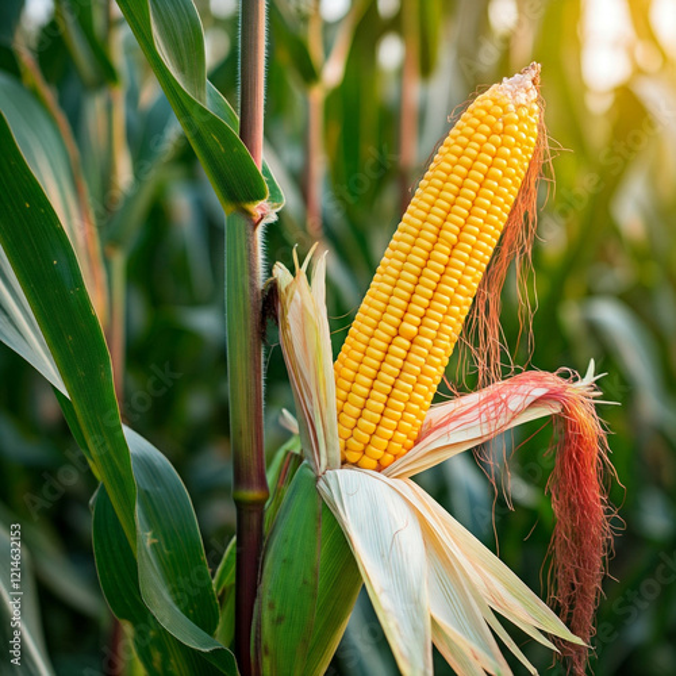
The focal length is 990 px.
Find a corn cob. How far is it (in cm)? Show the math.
Position in the image: (433, 275)
Edge pixels: (352, 461), (534, 64)
Span in the image = sqrt((534 - 352)^2 + (461 - 64)^2) = 437 px
Physical span ≈ 18.4 cm
Distance = focal length * physical span / span in the image = 990 * 18.4 / 437 = 41.7 cm
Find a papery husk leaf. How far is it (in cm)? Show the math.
Position in the image: (308, 363)
Edge pixels: (298, 268), (322, 471)
Span in the image = sqrt((322 - 298)^2 + (471 - 268)^2) = 204 px
Physical span ≈ 8.3 cm
Distance = focal length * physical span / span in the image = 990 * 8.3 / 204 = 40.3 cm
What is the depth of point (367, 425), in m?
0.412
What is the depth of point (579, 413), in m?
0.435
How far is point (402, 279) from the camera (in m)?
0.415
